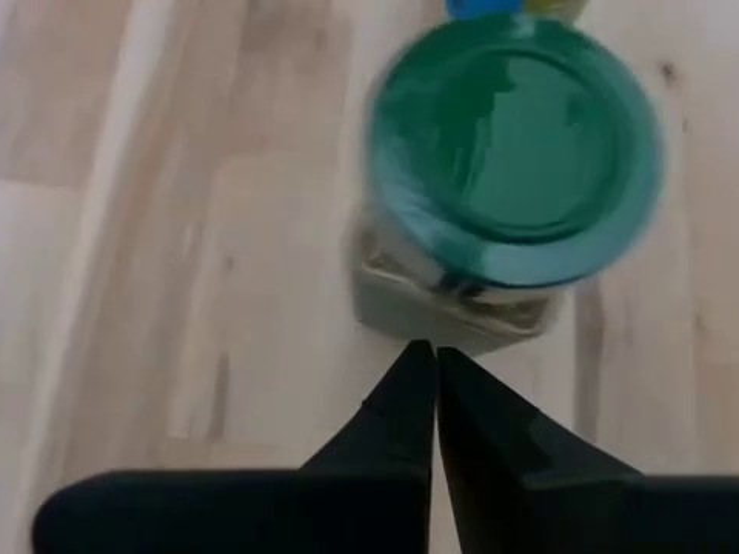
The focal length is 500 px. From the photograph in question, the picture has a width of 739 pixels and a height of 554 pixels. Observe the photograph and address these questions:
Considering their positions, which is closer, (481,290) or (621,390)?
(481,290)

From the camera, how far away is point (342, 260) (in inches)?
7.01

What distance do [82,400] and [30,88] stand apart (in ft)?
0.39

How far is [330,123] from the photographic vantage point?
0.624 feet

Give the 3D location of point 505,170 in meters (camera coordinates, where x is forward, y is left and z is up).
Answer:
(0.072, -0.020, 0.015)

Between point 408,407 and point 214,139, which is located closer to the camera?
point 408,407

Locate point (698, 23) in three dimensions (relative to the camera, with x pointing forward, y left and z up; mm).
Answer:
(205, -139, 107)

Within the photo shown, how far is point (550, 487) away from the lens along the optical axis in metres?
0.05

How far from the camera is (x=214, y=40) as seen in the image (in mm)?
197

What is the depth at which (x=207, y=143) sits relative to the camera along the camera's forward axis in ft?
0.61

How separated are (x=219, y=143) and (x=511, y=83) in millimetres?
138

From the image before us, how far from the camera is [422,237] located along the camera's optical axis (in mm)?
70

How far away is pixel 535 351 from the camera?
0.17 m

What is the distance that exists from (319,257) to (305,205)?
0.02m

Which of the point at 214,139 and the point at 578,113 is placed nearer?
the point at 578,113

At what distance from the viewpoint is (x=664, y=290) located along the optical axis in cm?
17.8

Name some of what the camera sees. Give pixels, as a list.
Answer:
- green-lidded glass jar (511, 146)

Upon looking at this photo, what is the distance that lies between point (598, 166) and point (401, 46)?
0.15m
